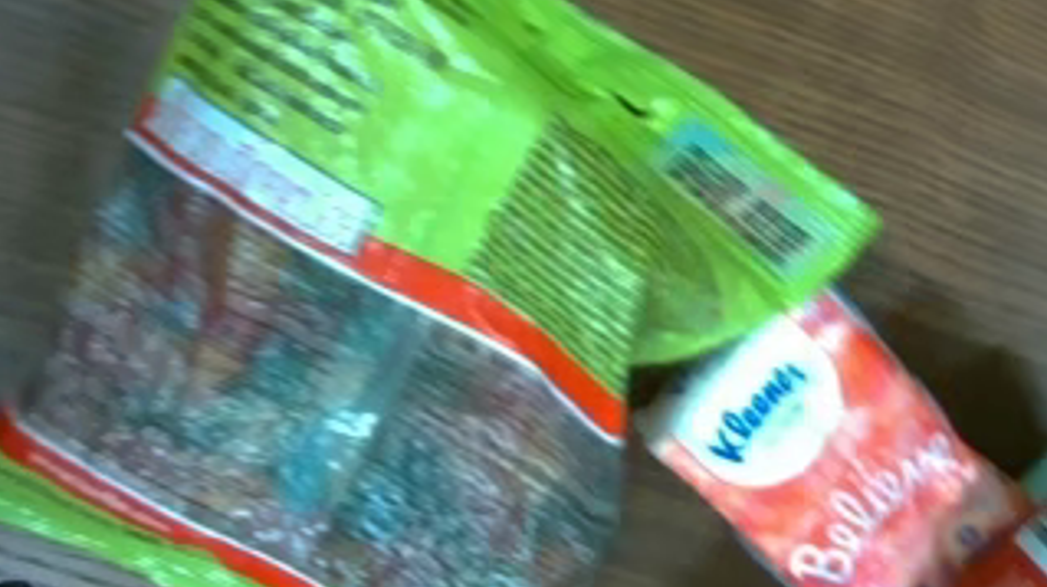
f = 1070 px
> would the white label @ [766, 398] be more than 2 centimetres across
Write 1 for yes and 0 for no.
1
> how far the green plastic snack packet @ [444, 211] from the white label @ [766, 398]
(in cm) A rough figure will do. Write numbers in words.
Eight centimetres
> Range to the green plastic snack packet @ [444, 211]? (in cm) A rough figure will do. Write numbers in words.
Twenty centimetres
